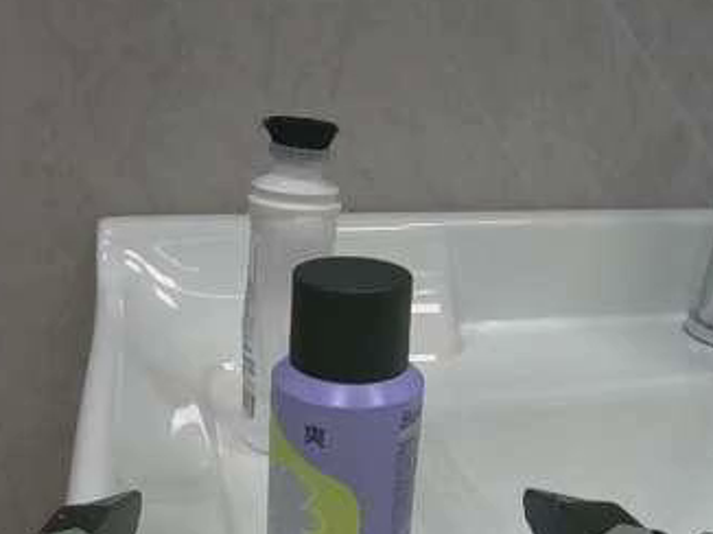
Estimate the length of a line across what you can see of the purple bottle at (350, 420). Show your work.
Physical size ≈ 4.2 cm
Opposite edges: (269, 418), (420, 422)
Size in pixels = sqrt((420 - 269)^2 + (422 - 418)^2) = 151 px
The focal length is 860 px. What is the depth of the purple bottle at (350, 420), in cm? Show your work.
Distance from the camera = focal length * physical size / size in pixels = 860 * 4.2 / 151 = 23.9 cm
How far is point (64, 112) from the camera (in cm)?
50.0
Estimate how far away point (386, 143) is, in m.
0.538
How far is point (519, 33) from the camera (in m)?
0.529
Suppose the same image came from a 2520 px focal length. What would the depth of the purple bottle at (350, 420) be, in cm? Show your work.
Distance from the camera = focal length * physical size / size in pixels = 2520 * 4.2 / 151 = 70.1 cm
